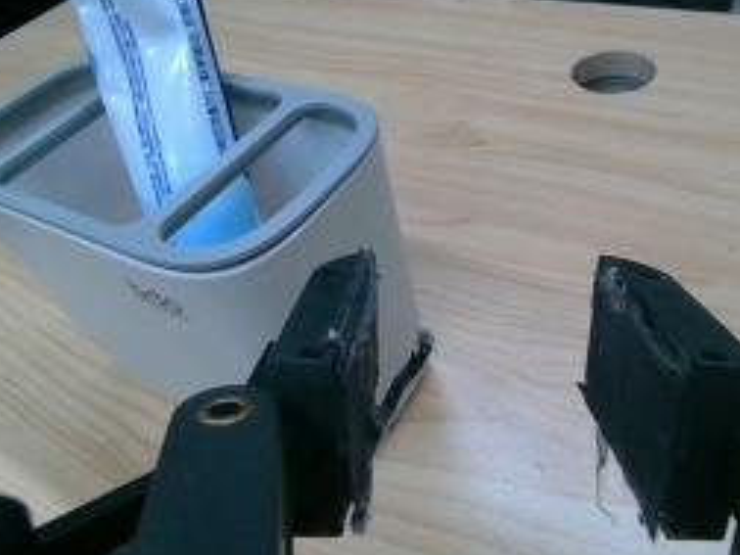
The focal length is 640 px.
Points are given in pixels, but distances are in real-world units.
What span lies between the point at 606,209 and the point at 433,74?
0.167 meters

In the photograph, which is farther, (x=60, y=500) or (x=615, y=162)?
(x=615, y=162)

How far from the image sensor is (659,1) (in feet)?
5.396

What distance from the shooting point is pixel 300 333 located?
8.3 centimetres

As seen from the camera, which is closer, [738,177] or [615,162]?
[738,177]

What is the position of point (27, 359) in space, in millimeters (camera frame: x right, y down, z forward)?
(-159, 39, 316)

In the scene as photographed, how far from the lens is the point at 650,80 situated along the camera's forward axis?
0.375m

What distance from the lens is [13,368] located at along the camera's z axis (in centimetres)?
31.5

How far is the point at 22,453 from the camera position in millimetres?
278

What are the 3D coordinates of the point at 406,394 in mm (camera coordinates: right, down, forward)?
(15, 45, 242)

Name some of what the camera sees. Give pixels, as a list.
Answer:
- holder [177, 248]

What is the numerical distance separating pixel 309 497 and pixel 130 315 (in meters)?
0.147

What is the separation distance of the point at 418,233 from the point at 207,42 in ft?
0.471

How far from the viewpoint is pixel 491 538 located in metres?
0.206

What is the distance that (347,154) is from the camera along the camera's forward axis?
0.561 feet

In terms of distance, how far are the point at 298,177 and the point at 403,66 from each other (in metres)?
0.240

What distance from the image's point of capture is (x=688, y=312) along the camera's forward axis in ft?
0.263

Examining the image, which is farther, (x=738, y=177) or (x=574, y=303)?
(x=738, y=177)
